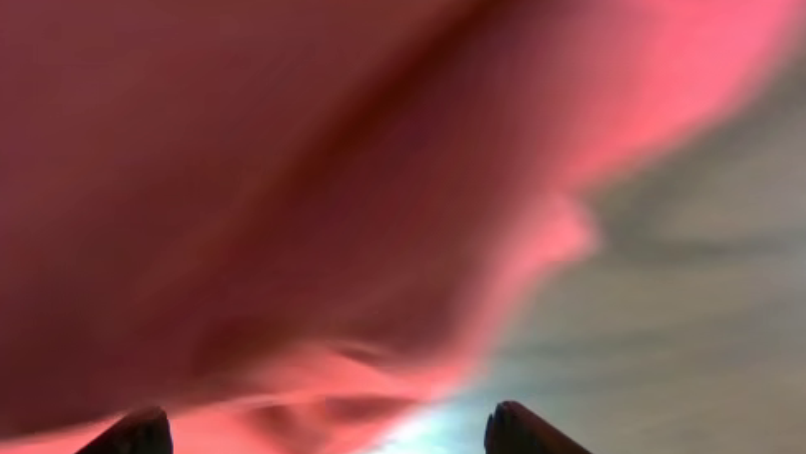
1. Please say distance from gripper finger tip until the red cloth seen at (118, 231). Give it in millimeters. Just the number.
78
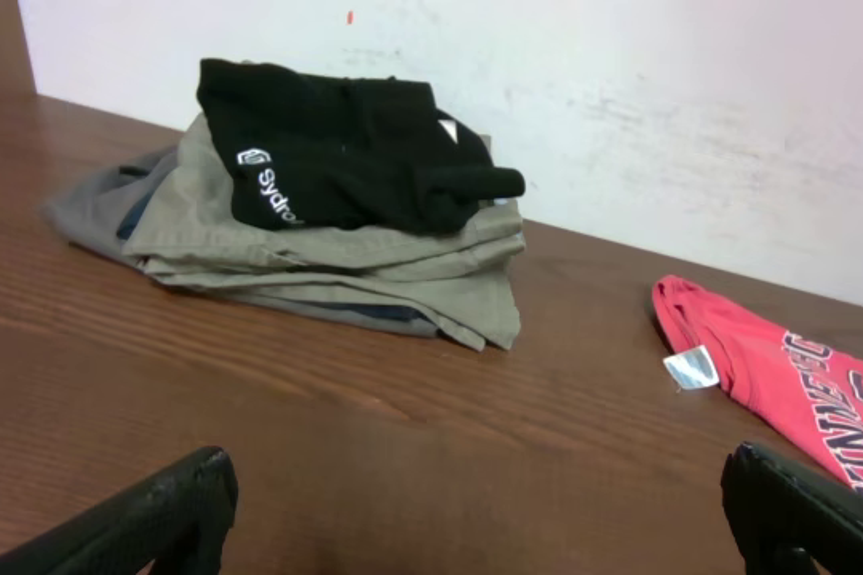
2. Please say distance from gripper finger tip until the grey cloth seen at (85, 214). Give it in millimeters. Just the number.
405
